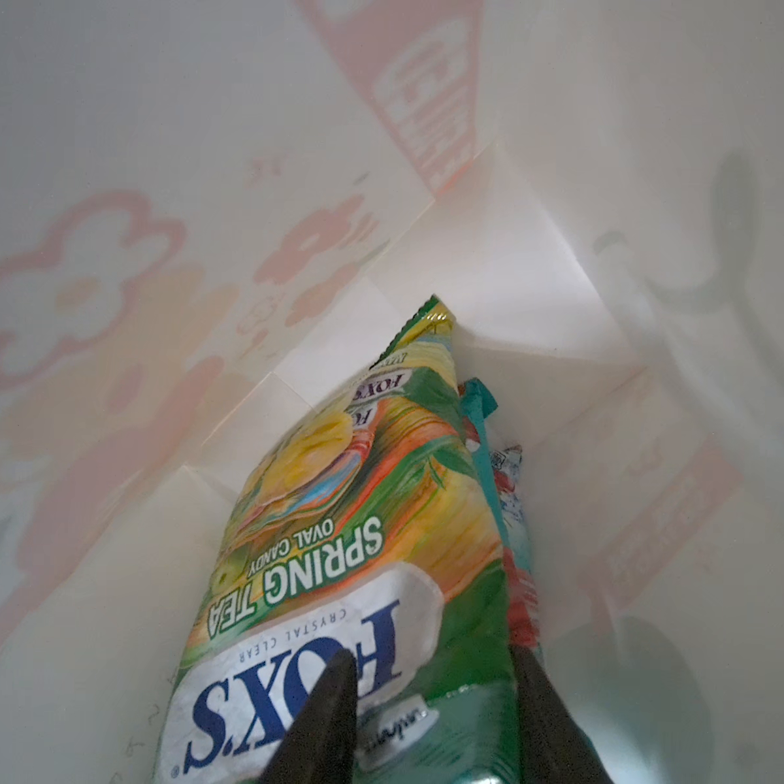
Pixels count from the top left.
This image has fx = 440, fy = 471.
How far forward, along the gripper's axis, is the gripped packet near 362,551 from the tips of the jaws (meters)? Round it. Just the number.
0.03

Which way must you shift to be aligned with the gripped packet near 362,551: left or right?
left

